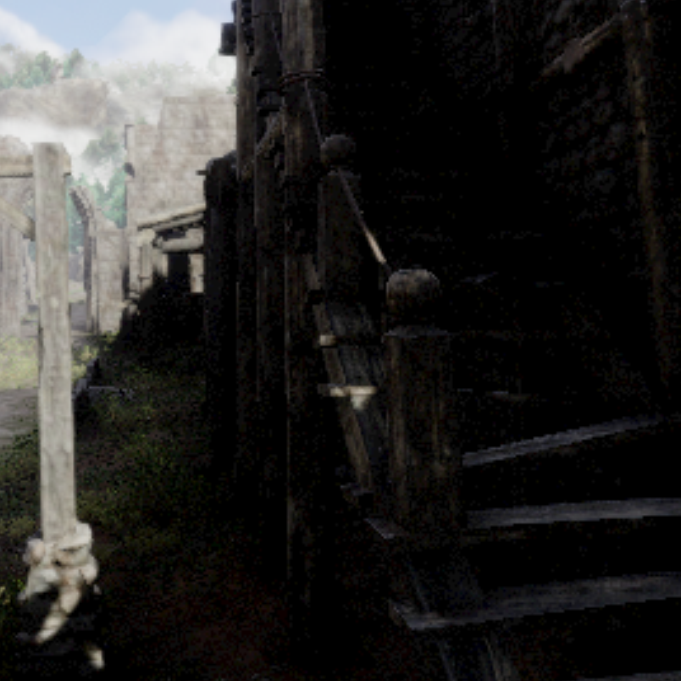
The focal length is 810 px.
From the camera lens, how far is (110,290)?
121 ft

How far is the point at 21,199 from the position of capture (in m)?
35.8

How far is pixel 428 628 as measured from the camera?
4.00 meters

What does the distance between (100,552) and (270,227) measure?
4637 mm

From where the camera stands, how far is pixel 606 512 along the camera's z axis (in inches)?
183

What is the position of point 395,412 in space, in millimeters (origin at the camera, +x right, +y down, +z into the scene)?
(277, 340, 4422)

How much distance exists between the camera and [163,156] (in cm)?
3722

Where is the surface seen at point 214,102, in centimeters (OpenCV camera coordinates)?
(-611, -1162, 3767)

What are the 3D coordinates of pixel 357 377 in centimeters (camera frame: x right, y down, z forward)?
(10, 20, 549)

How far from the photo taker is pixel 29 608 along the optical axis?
732 cm

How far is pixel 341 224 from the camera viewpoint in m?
6.13

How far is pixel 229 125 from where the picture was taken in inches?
1491

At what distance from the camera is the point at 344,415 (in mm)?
5493
